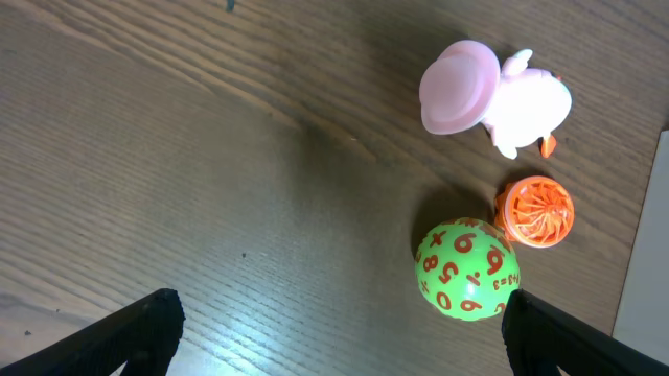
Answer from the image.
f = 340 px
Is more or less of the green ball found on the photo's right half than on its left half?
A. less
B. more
B
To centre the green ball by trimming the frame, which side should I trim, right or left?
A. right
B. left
B
